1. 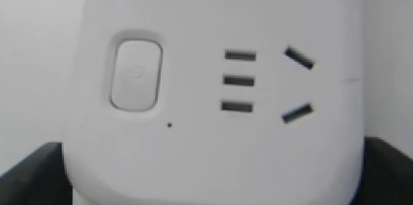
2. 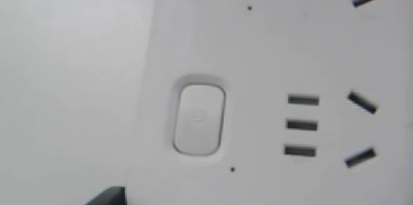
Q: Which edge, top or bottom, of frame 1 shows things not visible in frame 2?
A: Bottom
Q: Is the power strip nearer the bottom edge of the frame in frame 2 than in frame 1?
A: Yes
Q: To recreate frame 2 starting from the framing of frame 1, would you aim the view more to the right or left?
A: Left
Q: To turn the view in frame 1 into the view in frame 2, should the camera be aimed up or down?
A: Up
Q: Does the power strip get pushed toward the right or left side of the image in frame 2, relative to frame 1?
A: Right
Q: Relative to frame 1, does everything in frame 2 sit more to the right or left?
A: Right
